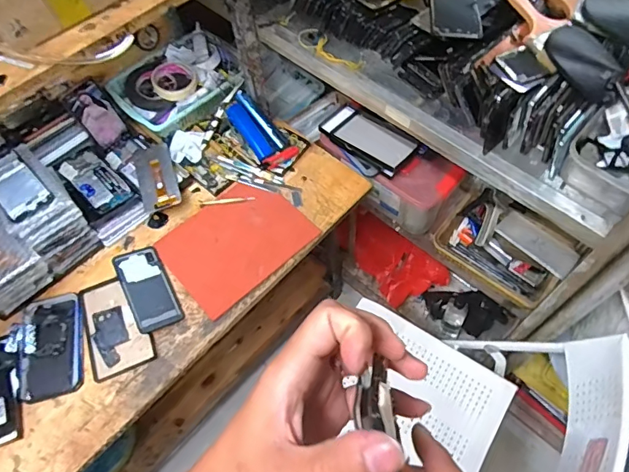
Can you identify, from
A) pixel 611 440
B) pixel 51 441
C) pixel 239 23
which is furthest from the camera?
pixel 239 23

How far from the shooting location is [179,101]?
3.222 feet

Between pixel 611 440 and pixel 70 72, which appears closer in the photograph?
pixel 611 440

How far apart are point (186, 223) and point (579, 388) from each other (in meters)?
0.75

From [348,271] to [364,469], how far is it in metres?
1.25

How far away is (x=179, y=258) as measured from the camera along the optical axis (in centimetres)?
88.0

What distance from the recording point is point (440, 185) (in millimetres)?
946

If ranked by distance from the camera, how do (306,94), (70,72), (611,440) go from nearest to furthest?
(611,440) < (70,72) < (306,94)

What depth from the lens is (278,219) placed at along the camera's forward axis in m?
0.90

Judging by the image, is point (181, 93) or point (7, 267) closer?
point (7, 267)

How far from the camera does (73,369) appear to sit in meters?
0.78

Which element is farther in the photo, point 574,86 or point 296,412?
point 574,86

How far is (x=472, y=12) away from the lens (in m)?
0.69

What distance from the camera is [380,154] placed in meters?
0.93

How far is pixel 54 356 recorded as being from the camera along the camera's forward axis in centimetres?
78.6

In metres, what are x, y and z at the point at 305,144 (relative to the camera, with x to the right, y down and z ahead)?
(-0.016, -0.193, 0.982)

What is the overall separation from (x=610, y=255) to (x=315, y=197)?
0.52 metres

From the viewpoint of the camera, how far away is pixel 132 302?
82.4 centimetres

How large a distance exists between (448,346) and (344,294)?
0.55 m

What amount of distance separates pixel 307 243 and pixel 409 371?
1.985 feet

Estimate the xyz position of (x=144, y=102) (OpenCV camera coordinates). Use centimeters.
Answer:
(-35.2, -27.8, 99.5)

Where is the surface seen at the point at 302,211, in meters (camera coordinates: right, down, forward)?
(-0.022, -0.048, 0.912)

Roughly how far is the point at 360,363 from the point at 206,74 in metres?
0.90
